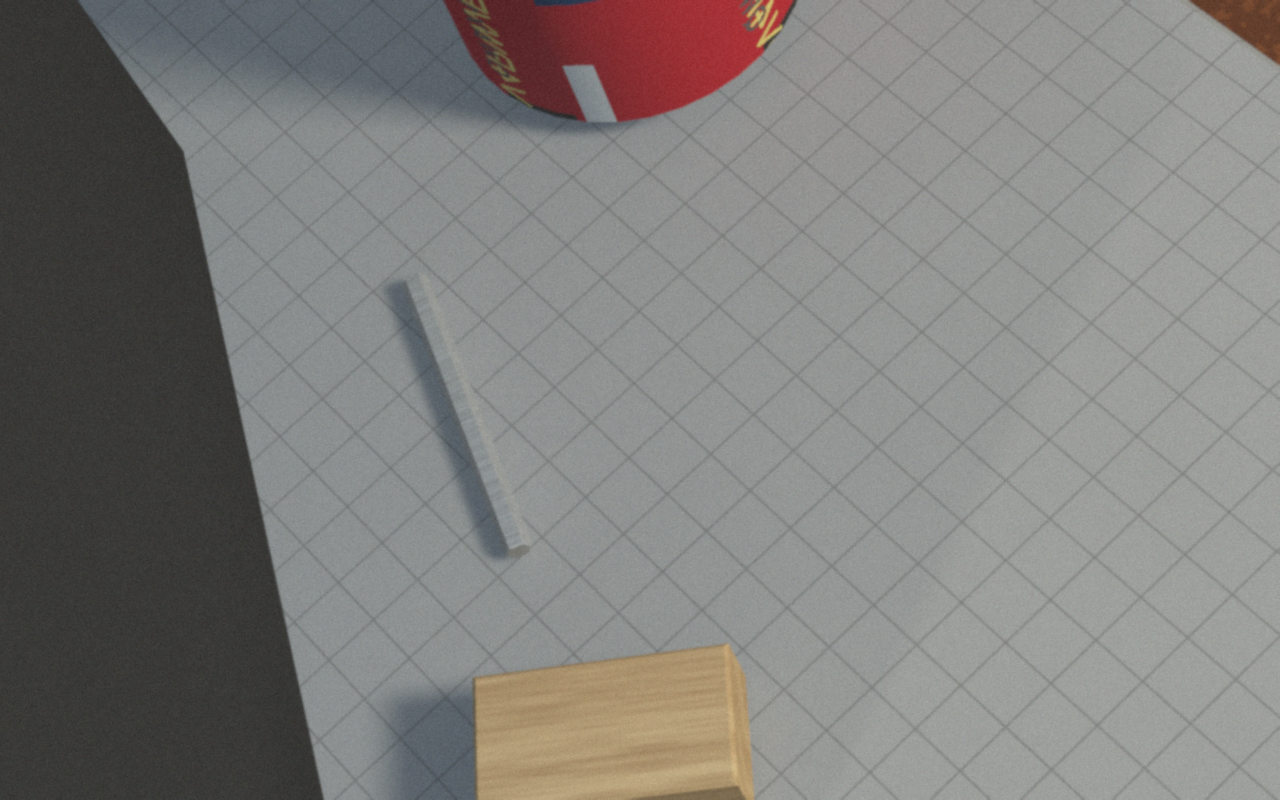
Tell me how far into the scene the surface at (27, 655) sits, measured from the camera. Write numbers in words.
thirty-four centimetres
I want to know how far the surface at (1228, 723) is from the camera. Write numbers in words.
forty-four centimetres
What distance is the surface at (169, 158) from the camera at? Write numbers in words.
fifty-two centimetres
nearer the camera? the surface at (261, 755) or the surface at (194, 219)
the surface at (261, 755)
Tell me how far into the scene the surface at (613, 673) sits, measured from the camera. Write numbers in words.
forty-five centimetres
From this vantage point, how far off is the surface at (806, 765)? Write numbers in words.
forty-five centimetres
